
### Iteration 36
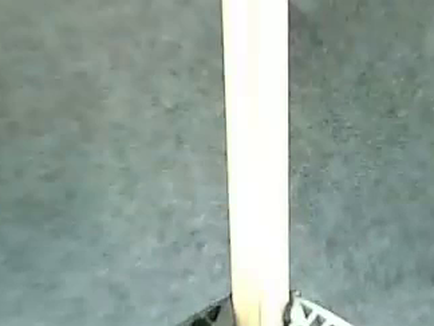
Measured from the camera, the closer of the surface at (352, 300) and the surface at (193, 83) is the surface at (352, 300).

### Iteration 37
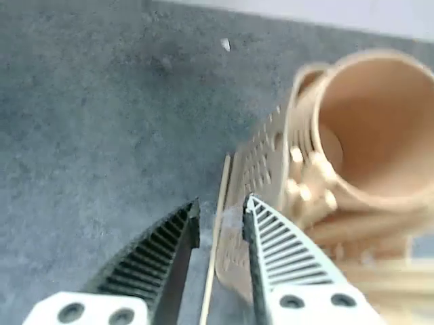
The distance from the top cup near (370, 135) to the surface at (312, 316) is 15.0 cm.

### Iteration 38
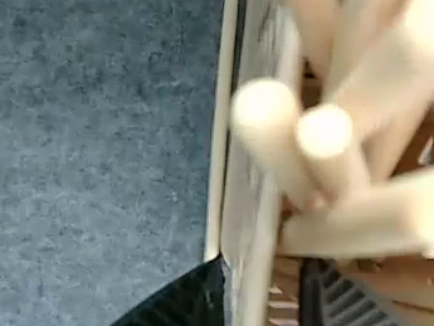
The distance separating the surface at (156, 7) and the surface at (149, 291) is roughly 11.1 cm.

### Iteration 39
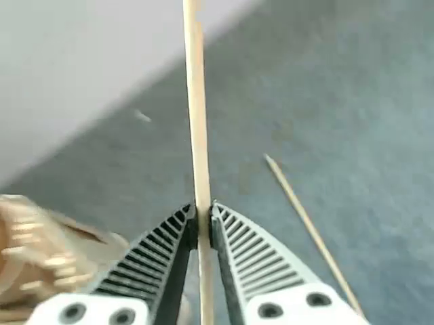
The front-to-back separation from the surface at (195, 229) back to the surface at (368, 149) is 22.9 cm.
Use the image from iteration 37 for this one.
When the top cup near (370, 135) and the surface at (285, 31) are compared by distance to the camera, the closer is the top cup near (370, 135).
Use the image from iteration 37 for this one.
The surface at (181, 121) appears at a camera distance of 31.4 cm.
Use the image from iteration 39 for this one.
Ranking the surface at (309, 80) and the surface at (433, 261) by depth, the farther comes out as the surface at (309, 80).
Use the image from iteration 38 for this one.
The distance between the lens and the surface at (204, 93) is 22.2 cm.
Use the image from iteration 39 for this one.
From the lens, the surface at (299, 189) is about 35.7 cm away.
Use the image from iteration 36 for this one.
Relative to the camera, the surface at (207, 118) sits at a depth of 30.7 cm.
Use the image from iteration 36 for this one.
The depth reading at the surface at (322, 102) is 29.4 cm.
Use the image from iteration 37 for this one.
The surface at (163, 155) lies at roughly 30.3 cm from the camera.
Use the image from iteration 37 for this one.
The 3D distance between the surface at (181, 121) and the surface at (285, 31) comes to 16.5 cm.
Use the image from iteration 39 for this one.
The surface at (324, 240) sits 33.0 cm from the camera.
